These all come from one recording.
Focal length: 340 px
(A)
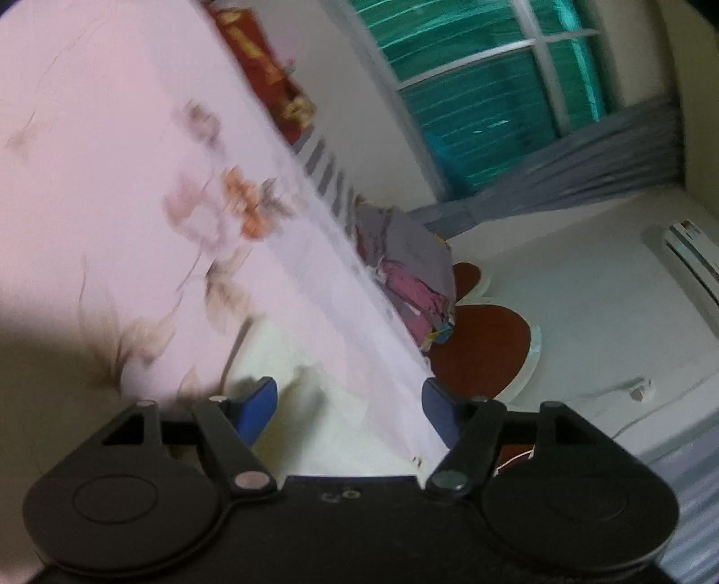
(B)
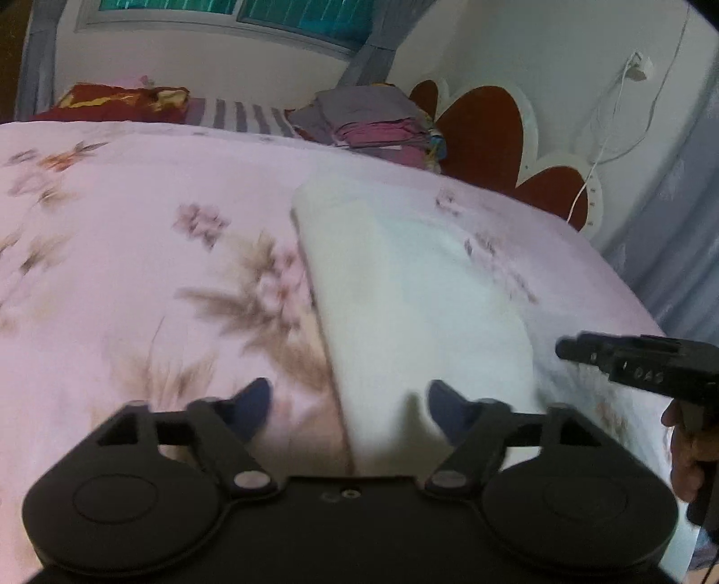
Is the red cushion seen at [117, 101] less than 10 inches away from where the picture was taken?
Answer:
No
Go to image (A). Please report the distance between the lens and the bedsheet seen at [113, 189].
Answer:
I'd estimate 3.9 inches.
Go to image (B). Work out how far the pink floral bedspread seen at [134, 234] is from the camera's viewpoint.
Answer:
Its depth is about 8.3 inches.
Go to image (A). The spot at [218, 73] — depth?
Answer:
Roughly 7.6 inches from the viewpoint.
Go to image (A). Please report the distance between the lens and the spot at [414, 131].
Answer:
I'd say 59.1 inches.
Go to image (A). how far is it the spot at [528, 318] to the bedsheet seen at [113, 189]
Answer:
About 66.8 inches apart.
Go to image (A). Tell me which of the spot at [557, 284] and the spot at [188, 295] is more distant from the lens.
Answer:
That would be the spot at [557, 284].
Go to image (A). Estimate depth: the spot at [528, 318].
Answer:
Somewhere near 58.8 inches.
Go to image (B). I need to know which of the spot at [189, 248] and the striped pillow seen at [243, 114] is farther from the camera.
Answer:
The striped pillow seen at [243, 114] lies farther out.
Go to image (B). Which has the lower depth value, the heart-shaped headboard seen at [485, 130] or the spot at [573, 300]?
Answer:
Closer: the spot at [573, 300]
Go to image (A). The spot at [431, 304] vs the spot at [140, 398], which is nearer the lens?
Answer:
The closer one is the spot at [140, 398].
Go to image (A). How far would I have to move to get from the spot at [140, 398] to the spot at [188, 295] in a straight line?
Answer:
2.0 inches or so.
